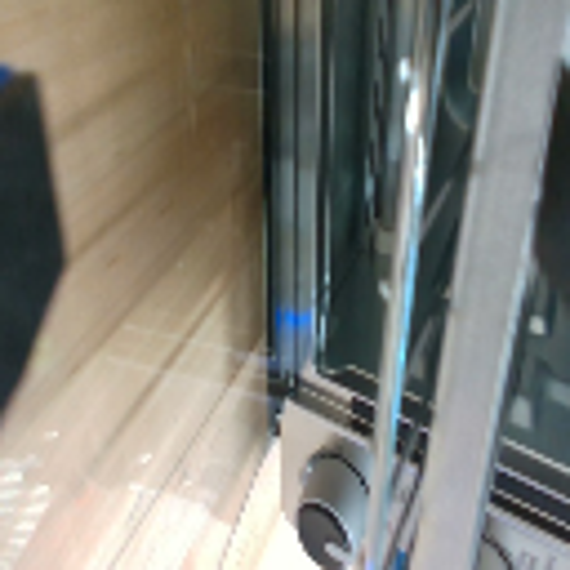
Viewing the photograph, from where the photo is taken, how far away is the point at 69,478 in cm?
16.7

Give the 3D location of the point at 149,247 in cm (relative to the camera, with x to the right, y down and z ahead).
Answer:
(-4.5, -0.9, 18.3)

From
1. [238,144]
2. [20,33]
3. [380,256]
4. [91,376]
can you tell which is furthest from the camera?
[380,256]

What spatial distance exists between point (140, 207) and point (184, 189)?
0.078 feet

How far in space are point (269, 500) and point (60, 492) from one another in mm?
178

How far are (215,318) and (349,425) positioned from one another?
0.254ft

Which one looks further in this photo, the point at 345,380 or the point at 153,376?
the point at 345,380

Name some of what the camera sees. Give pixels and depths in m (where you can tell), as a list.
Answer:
- silvery bar handle [474, 269]
- round knob [336, 527]: 0.255 m

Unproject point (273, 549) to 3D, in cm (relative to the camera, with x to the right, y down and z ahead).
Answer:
(-0.8, 12.6, 34.9)

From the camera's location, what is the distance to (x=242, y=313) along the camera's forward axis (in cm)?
25.3

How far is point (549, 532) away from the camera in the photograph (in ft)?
0.758

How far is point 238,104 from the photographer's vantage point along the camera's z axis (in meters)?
0.218

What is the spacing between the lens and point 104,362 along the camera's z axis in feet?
0.567

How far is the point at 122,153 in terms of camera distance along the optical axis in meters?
0.165

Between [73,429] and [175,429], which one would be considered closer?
[73,429]

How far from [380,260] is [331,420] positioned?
79 millimetres

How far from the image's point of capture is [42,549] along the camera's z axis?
16.2 cm

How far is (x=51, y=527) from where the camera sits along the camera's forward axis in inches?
6.44
